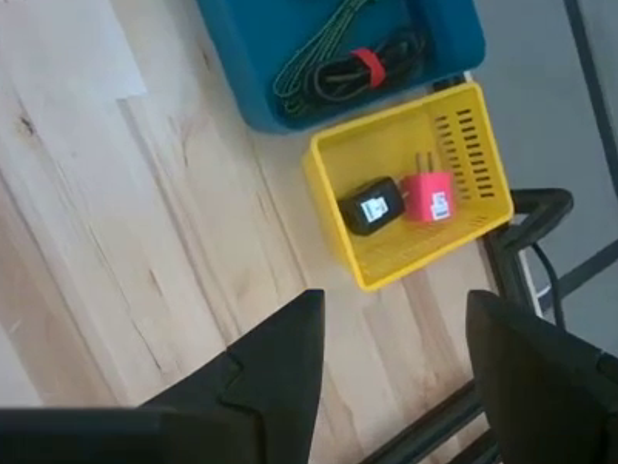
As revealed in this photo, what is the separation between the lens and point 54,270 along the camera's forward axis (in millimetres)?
319

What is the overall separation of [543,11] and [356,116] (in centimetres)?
155.3

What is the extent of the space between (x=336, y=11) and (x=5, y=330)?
1.029 ft

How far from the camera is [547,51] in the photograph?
1598 mm

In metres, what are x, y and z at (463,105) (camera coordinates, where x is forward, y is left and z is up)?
(0.388, -0.124, 0.101)

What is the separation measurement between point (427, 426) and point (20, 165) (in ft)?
1.170

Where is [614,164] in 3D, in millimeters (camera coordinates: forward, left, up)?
(1742, -1129, 251)

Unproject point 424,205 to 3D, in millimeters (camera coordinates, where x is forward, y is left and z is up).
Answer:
(387, -92, 21)

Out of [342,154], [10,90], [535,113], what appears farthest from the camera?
[535,113]

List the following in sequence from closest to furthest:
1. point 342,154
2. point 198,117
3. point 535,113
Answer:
1. point 198,117
2. point 342,154
3. point 535,113

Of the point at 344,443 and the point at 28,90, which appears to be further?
the point at 344,443

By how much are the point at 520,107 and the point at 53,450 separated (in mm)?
1726

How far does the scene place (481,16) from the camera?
4.867ft

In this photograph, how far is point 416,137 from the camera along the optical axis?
0.417 m

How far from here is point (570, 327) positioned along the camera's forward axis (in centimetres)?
167.4

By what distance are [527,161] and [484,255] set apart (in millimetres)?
1277

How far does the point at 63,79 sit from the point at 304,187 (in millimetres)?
172

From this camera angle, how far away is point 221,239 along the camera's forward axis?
1.176 feet

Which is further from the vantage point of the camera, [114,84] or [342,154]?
[342,154]

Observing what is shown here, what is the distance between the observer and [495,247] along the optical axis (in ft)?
1.446

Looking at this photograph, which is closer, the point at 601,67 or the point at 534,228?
the point at 534,228

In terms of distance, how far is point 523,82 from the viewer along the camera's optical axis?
1.559 meters

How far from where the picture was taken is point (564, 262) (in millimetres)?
1653
